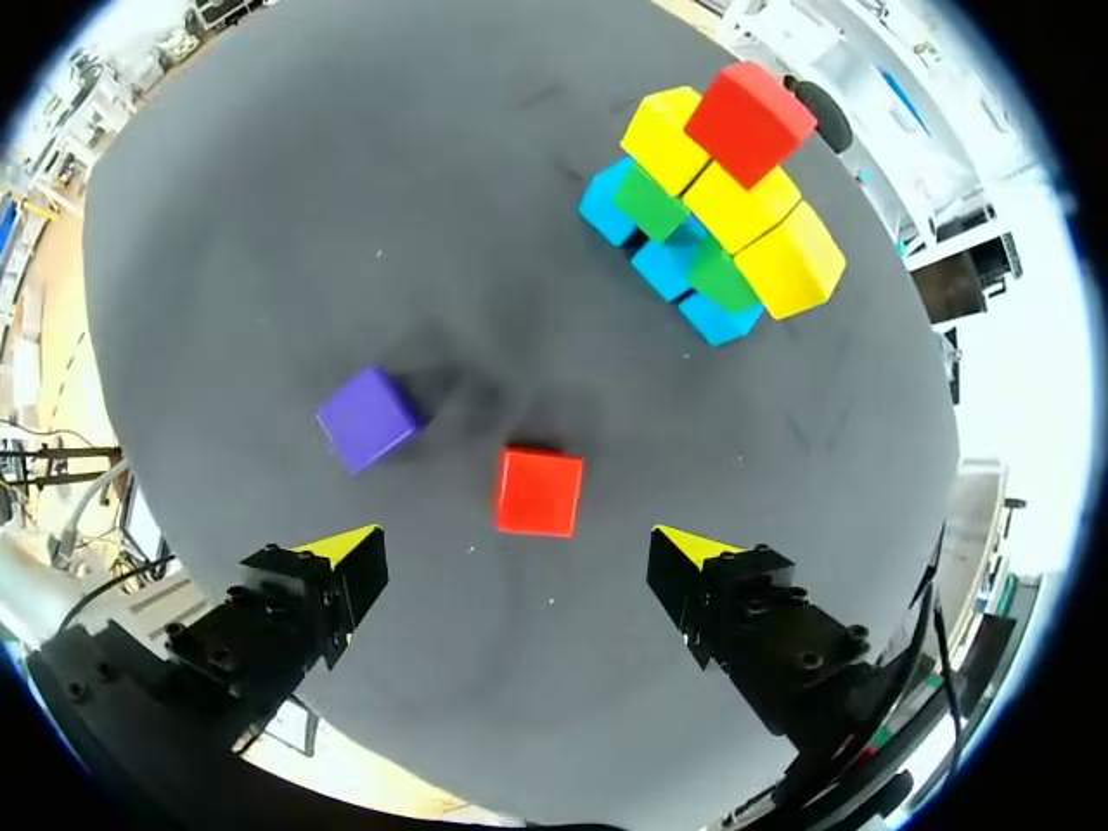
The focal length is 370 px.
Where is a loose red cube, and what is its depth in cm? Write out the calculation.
Location: (539, 490)
Endpoints: (495, 488), (579, 498)
Apparent span = √((579 − 495)² + (498 − 488)²) = 85 px
True span ≈ 3.2 cm
Distance = focal length × true span / apparent span = 370 × 3.2 / 85 = 13.9 cm
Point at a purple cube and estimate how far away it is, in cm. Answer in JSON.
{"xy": [367, 418], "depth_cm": 12.4}
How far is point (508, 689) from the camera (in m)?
0.15
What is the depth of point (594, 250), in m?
0.17
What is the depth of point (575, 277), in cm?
17.0
